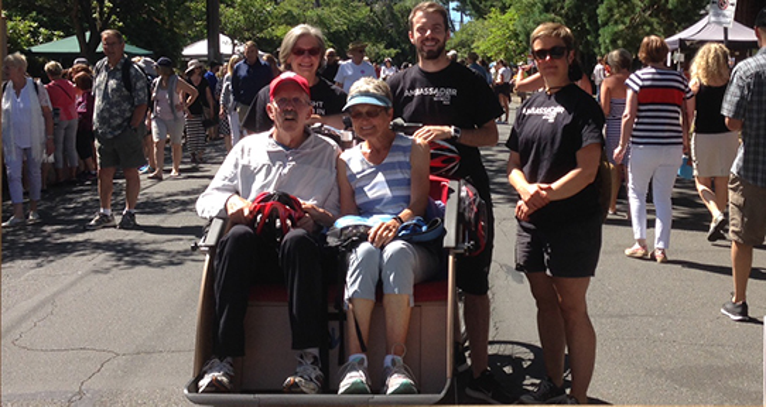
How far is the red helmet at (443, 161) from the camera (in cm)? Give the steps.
Endpoints: (444, 141), (444, 177)
True span ≈ 19.8 cm
Apparent span = 177 - 141 = 36 px
Focal length ≈ 860 px
Depth = focal length * true span / apparent span = 860 * 19.8 / 36 = 473.0 cm
